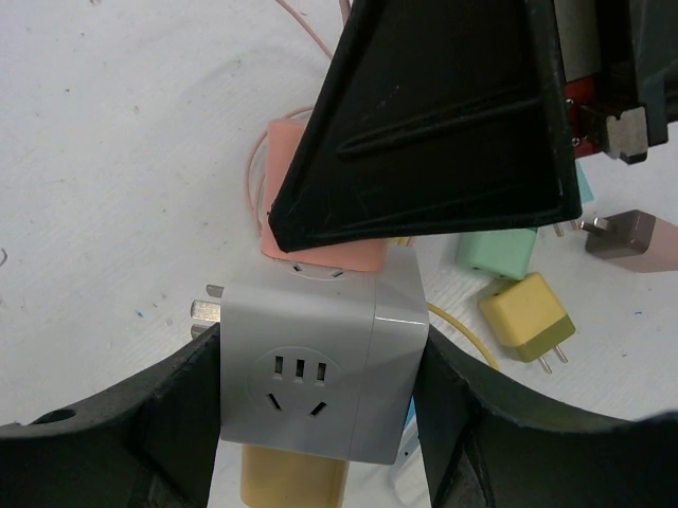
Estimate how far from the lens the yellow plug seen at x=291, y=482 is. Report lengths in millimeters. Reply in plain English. The yellow plug seen at x=291, y=482 sits about 145 millimetres away.
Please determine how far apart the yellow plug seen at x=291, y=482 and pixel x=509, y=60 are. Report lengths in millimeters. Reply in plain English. I get 144 millimetres.
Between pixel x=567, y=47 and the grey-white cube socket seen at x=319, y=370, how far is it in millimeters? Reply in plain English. Around 104 millimetres, point to point.
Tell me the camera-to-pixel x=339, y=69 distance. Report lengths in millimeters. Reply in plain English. Its depth is about 91 millimetres.
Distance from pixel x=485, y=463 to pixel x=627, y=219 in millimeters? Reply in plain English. Estimated: 246 millimetres.
